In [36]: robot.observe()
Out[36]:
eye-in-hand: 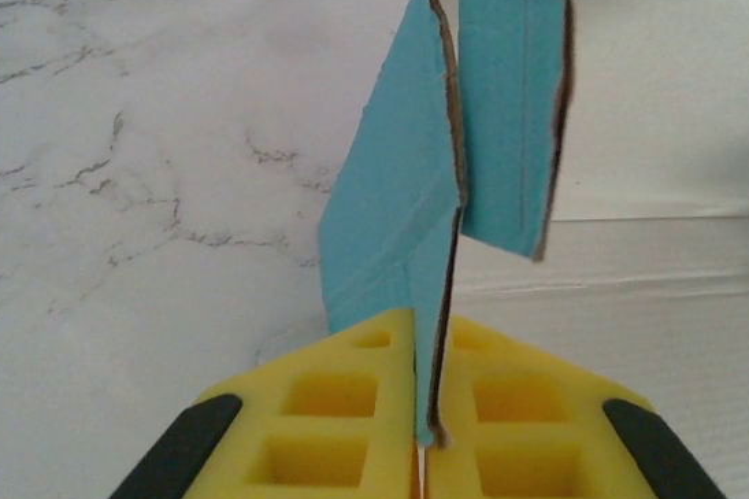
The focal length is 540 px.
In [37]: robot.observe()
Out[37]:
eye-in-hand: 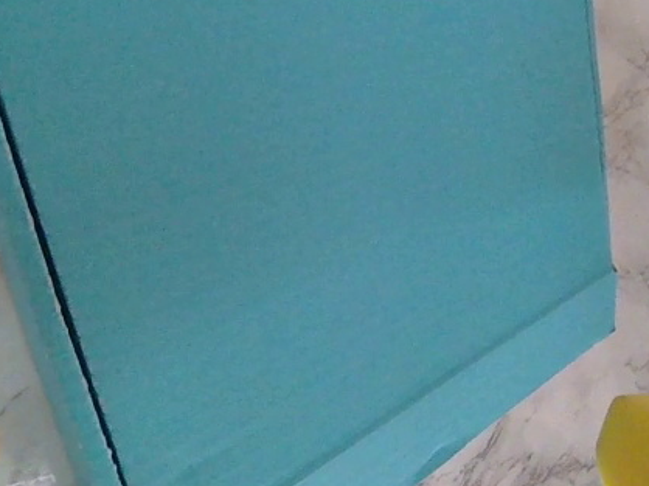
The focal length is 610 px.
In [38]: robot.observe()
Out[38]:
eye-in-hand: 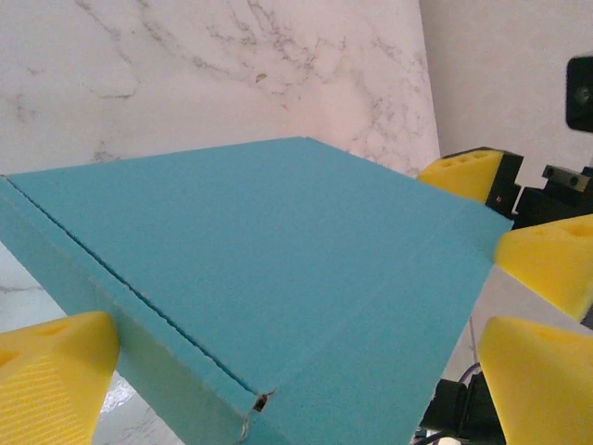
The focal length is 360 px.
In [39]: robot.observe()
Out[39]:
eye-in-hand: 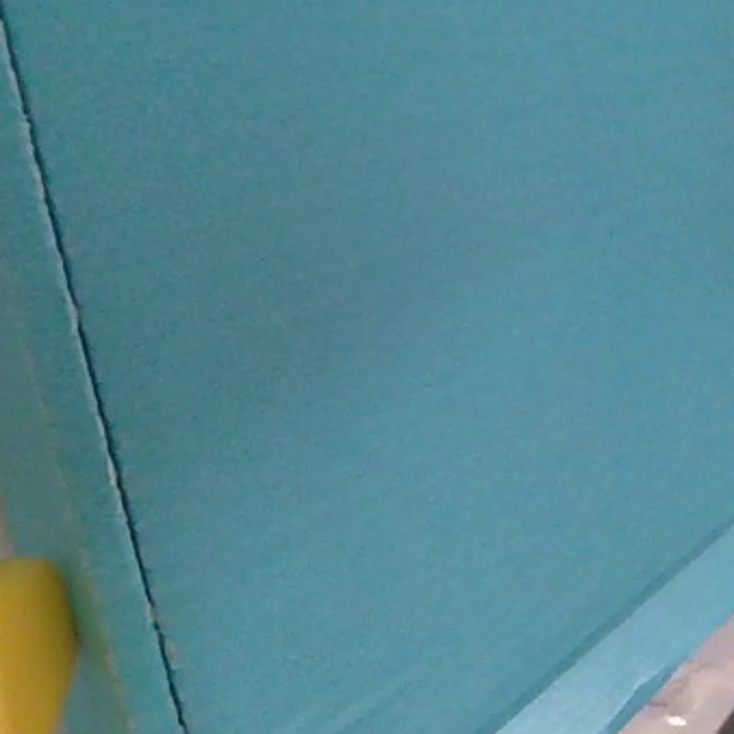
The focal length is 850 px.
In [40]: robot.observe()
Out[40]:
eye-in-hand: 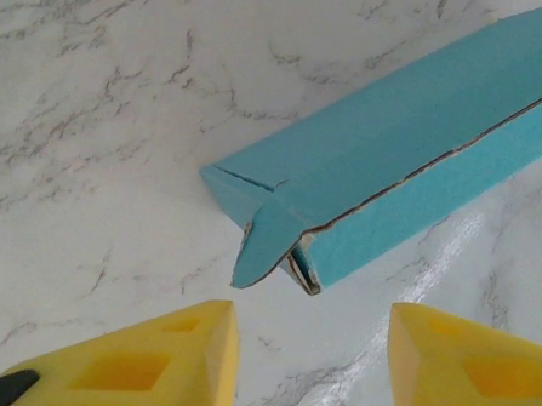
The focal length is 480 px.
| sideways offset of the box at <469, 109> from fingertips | Right by 1.7 inches. |
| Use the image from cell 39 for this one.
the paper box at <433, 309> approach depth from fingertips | 1.4 inches. |
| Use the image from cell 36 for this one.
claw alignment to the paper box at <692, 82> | Right by 2.9 inches and up by 0.9 inches. |
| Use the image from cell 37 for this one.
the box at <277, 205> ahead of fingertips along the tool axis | 2.1 inches. |
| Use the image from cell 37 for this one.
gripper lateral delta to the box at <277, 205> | Left by 0.2 inches. |
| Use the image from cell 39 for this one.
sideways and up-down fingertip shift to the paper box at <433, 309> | Left by 0.4 inches and up by 0.8 inches. |
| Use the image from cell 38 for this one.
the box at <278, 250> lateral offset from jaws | Left by 0.3 inches. |
